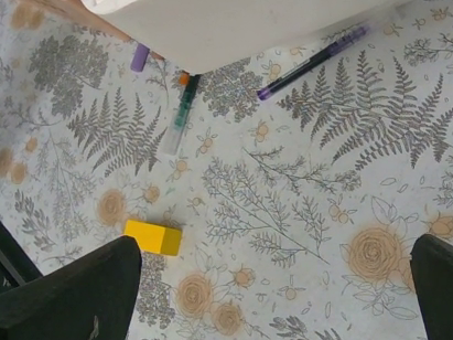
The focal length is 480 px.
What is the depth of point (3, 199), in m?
0.599
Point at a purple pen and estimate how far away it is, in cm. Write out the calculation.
Position in the image: (359, 31)
Opposite edges: (259, 97), (367, 26)
Span in pixels = sqrt((367 - 259)**2 + (97 - 26)**2) = 129 px
Real span ~ 11.4 cm
Distance = focal length * real span / span in pixels = 480 * 11.4 / 129 = 42.4 cm
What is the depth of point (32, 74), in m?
0.629
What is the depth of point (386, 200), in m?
0.374
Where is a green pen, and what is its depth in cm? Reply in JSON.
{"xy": [174, 131], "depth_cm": 48.7}
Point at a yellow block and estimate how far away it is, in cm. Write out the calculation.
Position in the image: (158, 238)
Opposite edges: (123, 232), (178, 243)
Span in pixels = sqrt((178 - 123)**2 + (243 - 232)**2) = 56 px
Real span ~ 5.6 cm
Distance = focal length * real span / span in pixels = 480 * 5.6 / 56 = 48.0 cm
